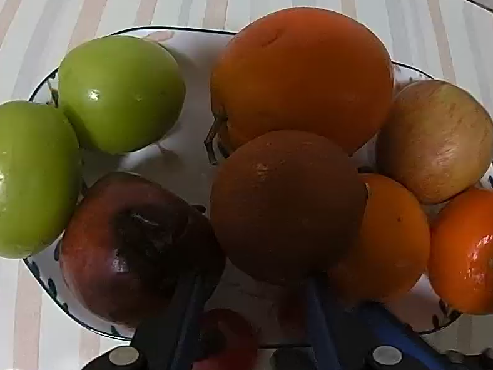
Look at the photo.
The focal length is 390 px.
- If this image were projected onto a thin translucent screen, which side of the dark red apple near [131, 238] would the brownish fruit near [288, 196] seem to be on, right or left, to someone standing behind the screen?
- Left.
- Does the dark red apple appear somewhere other than left of the photo's centre?
- No.
